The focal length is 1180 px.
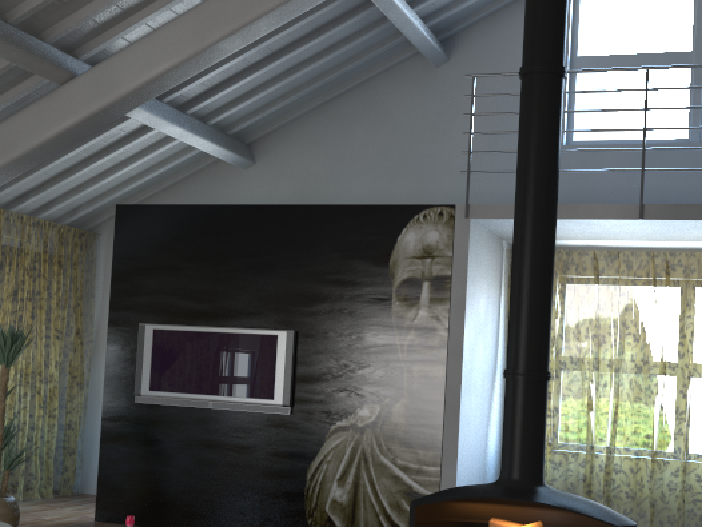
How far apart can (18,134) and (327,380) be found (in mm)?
2906

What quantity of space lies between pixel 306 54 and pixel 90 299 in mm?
9546

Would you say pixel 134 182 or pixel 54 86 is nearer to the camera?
pixel 54 86

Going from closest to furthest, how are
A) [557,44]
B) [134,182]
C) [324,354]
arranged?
[557,44], [324,354], [134,182]

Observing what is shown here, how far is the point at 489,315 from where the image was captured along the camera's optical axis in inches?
371

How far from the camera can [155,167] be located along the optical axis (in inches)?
428

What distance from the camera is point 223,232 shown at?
367 inches

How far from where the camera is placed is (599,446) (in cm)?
1428

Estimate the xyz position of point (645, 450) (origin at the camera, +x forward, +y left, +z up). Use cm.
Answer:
(1445, -349, -224)

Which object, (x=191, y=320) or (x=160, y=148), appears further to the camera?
(x=160, y=148)

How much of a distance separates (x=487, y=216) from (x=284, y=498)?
8.50 feet

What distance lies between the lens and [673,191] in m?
9.96

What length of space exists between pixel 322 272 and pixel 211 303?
95cm

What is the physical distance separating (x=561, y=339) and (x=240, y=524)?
6.93 metres

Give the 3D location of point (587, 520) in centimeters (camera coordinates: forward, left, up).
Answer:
(658, -129, -141)

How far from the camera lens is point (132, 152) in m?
10.4

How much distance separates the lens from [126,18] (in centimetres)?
815

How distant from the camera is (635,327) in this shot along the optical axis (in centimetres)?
1456

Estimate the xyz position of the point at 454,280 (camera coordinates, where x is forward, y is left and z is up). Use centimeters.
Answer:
(870, -74, -13)

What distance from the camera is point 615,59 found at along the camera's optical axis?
10.3 m

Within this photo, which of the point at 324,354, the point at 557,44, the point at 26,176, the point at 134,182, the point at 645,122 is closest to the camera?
the point at 557,44

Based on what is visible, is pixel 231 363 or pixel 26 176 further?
pixel 26 176

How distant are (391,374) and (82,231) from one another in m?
10.7
